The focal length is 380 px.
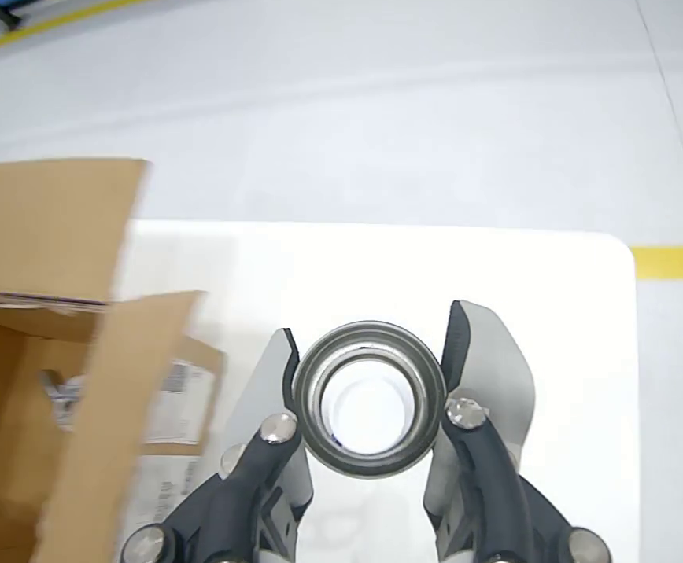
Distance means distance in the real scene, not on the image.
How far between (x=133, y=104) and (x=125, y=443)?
1.748 m

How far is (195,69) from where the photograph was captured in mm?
1615

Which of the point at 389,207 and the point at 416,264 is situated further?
the point at 389,207

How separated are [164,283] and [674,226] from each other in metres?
1.136

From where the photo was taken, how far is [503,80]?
1212mm

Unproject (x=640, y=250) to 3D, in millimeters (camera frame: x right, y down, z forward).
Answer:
(728, -72, 867)

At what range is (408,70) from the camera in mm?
1332

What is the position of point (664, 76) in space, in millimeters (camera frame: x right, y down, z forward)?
(970, -628, 1074)

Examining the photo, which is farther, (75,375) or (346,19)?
(346,19)

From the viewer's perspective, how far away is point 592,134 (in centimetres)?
105.3

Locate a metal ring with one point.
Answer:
(368, 398)

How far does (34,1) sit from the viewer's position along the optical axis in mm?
2102

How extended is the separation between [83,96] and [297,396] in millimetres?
2120

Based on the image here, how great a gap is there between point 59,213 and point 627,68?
1487 mm

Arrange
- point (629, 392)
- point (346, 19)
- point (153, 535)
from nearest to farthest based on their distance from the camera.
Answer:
point (153, 535), point (629, 392), point (346, 19)

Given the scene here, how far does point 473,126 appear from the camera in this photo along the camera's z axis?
1.168 metres

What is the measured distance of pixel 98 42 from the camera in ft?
6.198

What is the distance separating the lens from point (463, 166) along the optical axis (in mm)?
1119
